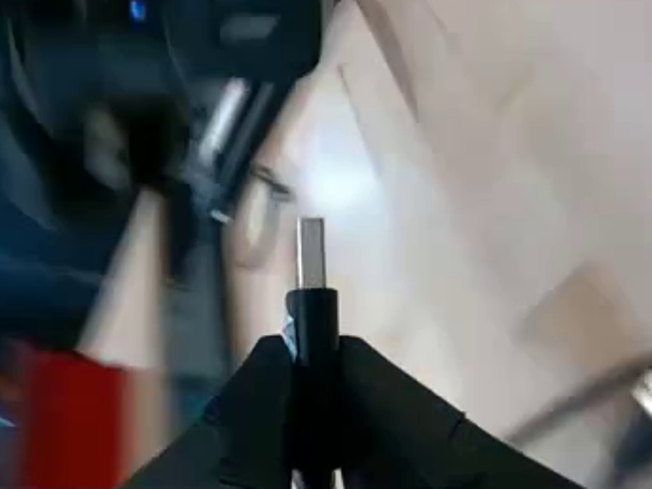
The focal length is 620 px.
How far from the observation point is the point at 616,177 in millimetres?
266

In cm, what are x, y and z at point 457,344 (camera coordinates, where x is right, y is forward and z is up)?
(6.9, 33.6, -5.3)

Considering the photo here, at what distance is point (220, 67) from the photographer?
13.4 centimetres

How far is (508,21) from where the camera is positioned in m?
0.342

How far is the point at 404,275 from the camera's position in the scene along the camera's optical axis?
15.35 inches

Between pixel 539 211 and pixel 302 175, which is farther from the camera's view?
pixel 302 175

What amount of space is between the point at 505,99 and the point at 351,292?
17.3 centimetres

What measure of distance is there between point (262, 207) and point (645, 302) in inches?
16.97

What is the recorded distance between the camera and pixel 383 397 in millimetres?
81

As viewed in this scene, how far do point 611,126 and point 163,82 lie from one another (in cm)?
19.4

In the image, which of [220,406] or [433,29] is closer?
[220,406]

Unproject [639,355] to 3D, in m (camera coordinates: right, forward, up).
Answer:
(0.117, 0.244, -0.042)

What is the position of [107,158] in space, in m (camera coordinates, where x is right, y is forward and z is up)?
(-0.073, 0.199, 0.029)

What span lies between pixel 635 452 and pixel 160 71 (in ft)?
0.707

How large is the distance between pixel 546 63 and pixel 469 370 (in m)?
0.156

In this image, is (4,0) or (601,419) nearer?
(4,0)

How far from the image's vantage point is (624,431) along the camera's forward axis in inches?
9.62

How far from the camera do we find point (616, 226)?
26.2 cm

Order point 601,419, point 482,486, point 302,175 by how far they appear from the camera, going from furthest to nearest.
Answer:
point 302,175
point 601,419
point 482,486

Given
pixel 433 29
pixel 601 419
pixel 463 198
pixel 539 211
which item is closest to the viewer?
pixel 601 419

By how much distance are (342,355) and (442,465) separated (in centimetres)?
3.5

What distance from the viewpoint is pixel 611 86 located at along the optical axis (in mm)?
277

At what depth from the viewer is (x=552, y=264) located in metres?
0.288
